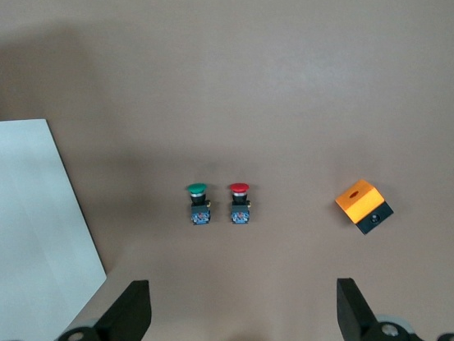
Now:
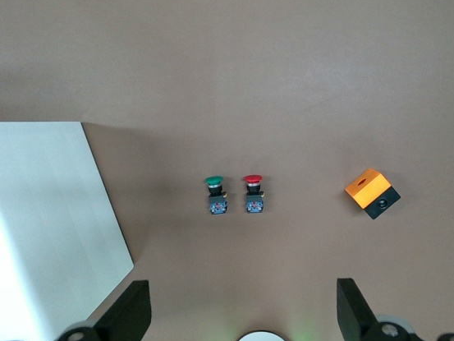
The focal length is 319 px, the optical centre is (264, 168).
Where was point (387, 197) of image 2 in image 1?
[380, 212]
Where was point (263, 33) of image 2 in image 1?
[256, 30]
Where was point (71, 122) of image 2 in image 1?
[34, 119]
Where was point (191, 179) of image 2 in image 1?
[172, 186]
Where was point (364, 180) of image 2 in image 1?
[357, 193]
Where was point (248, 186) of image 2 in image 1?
[234, 195]
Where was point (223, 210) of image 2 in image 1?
[206, 221]
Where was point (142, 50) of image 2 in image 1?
[118, 42]
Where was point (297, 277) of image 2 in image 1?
[282, 289]
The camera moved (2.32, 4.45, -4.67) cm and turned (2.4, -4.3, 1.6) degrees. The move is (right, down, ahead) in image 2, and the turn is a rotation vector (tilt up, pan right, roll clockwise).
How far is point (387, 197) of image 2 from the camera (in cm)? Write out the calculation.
Same point in image 1: (380, 212)
Lens distortion: small
Corrected for the turn = (380, 212) rotated by (-2.4, 4.3, -1.6) degrees = (410, 224)
Parallax in y = 224 - 197 = 27 px
Pixels from centre = 224 - 168 = 56 px
Depth = (focal length · move down - pixels from centre · move ahead) / parallax = (319 · 4.45 - 56 · (-4.67)) / 27 = (1419.55 - (-261.52)) / 27 = 1681.07 / 27 = 62.3 cm
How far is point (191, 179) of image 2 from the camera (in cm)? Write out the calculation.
Same point in image 1: (172, 186)
Lens distortion: small
Corrected for the turn = (172, 186) rotated by (-2.4, 4.3, -1.6) degrees = (198, 201)
Parallax in y = 201 - 179 = 22 px
Pixels from centre = 201 - 168 = 33 px
Depth = (focal length · move down - pixels from centre · move ahead) / parallax = (319 · 4.45 - 33 · (-4.67)) / 22 = (1419.55 - (-154.11)) / 22 = 1573.66 / 22 = 71.5 cm
